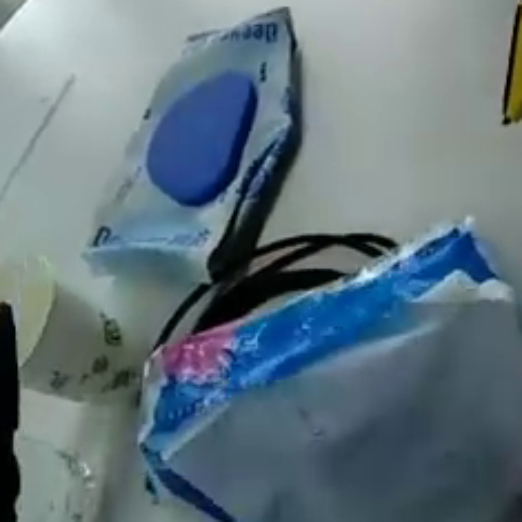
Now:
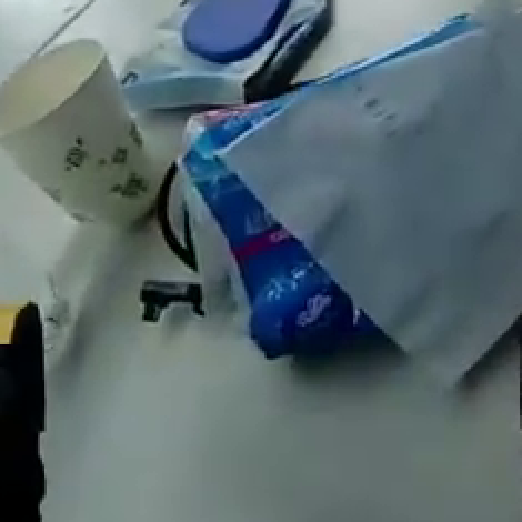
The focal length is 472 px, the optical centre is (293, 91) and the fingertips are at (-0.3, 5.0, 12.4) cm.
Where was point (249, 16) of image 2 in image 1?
[214, 138]
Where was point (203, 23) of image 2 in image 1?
[168, 149]
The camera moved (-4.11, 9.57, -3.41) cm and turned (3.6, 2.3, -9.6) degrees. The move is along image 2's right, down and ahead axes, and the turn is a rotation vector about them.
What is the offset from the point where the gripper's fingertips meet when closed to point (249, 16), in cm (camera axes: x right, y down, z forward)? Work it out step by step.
Same point in image 1: (214, 138)
Lens distortion: small
Without the rotation = (214, 138) rotated by (-3.6, -2.3, 9.6) degrees = (184, 153)
Shift in y = 153 - 16 = 137 px
Pixels from centre = 153 - 91 = 62 px
Depth = (focal length * move down - pixels from centre * move ahead) / shift = (472 * 9.57 - 62 * (-3.41)) / 137 = (4517.04 - (-211.42)) / 137 = 4728.46 / 137 = 34.5 cm
Right of the camera = (x - centre x) * depth / focal length = (249 - 293) * 34.5 / 472 = -3.2 cm
Down from the camera = (y - centre y) * depth / focal length = (16 - 91) * 34.5 / 472 = -5.5 cm
Offset = (right, down, depth) - fingertips = (-3.2, -5.5, 34.5) - (-0.3, 5.0, 12.4) = (-2.9, -10.5, 22.1) cm
Between the fingers? no
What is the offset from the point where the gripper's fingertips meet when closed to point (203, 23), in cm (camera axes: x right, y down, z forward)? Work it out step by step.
Same point in image 1: (168, 149)
Lens distortion: small
Without the rotation = (168, 149) rotated by (-3.6, -2.3, 9.6) degrees = (136, 156)
Shift in y = 156 - 23 = 133 px
Pixels from centre = 156 - 91 = 65 px
Depth = (focal length * move down - pixels from centre * move ahead) / shift = (472 * 9.57 - 65 * (-3.41)) / 133 = (4517.04 - (-221.65)) / 133 = 4738.69 / 133 = 35.6 cm
Right of the camera = (x - centre x) * depth / focal length = (203 - 293) * 35.6 / 472 = -6.8 cm
Down from the camera = (y - centre y) * depth / focal length = (23 - 91) * 35.6 / 472 = -5.1 cm
Offset = (right, down, depth) - fingertips = (-6.8, -5.1, 35.6) - (-0.3, 5.0, 12.4) = (-6.5, -10.1, 23.2) cm
Between the fingers? no
